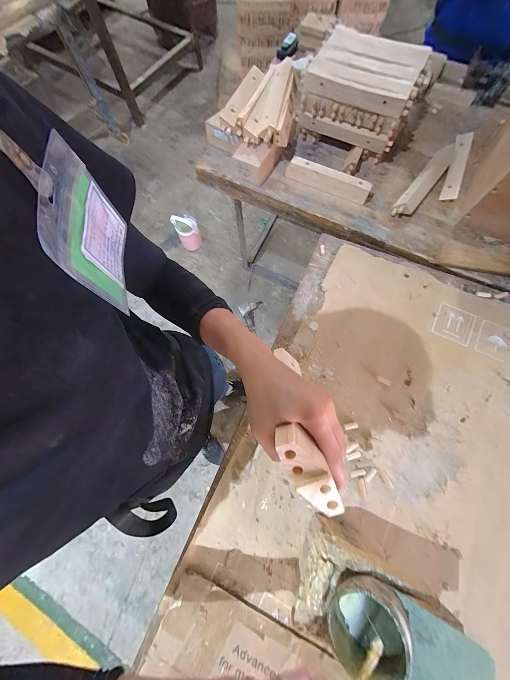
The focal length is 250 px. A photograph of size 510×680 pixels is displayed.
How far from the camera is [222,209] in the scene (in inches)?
61.43

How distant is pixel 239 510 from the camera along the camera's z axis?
1.565 ft

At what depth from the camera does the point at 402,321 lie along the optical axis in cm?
56.7

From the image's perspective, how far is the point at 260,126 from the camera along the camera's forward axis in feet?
2.12

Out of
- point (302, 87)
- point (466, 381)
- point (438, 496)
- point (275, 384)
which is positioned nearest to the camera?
point (275, 384)

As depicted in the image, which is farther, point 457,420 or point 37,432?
point 457,420

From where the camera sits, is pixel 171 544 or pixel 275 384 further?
pixel 171 544

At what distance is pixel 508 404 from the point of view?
1.677 feet

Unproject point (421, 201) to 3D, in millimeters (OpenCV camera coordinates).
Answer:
(428, -358, 640)

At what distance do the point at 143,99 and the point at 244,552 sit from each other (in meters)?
2.80

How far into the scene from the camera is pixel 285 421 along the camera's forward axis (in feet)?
0.78

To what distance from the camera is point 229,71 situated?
5.918 feet

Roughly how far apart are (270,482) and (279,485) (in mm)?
18

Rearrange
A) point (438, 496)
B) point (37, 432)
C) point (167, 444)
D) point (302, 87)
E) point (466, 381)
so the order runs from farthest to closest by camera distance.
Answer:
1. point (302, 87)
2. point (466, 381)
3. point (438, 496)
4. point (167, 444)
5. point (37, 432)

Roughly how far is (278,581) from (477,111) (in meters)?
1.35

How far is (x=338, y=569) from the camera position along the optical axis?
0.33 metres

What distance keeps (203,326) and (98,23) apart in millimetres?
2281

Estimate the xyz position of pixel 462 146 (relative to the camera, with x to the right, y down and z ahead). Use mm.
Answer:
(556, -520, 665)

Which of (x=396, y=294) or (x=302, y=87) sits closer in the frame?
(x=396, y=294)

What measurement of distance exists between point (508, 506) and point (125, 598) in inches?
58.79

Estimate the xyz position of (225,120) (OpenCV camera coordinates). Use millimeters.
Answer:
(-77, -577, 652)

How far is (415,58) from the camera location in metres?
0.56

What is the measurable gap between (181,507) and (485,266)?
1414 millimetres
